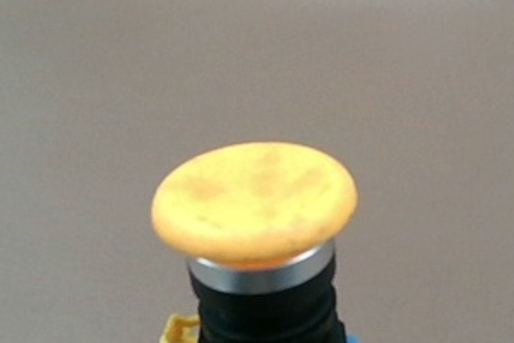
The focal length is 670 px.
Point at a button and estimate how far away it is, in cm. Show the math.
Position in the image: (254, 206)
Edge pixels: (151, 205), (357, 205)
Size in pixels = 357 − 151 = 206 px
True size ≈ 3.8 cm
Distance = focal length × true size ÷ size in pixels = 670 × 3.8 ÷ 206 = 12.4 cm
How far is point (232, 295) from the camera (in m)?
0.122
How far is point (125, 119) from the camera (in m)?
0.341
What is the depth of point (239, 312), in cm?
12.3
